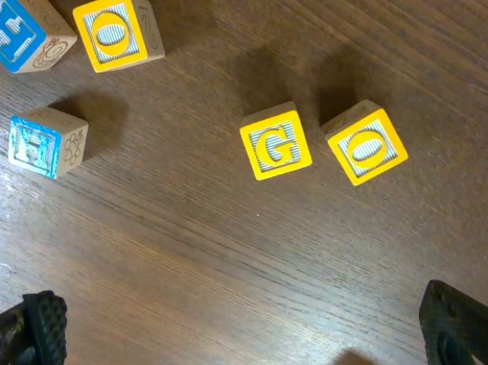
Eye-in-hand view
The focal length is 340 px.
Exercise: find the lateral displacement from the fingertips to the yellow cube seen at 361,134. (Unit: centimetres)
6 centimetres to the right.

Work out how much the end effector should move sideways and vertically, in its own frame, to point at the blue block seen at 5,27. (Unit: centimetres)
Go 11 centimetres to the left and 7 centimetres up.

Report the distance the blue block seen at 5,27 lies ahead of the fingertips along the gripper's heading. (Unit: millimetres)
Still 114 millimetres.

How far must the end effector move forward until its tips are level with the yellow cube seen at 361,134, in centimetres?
That'd be 9 centimetres.

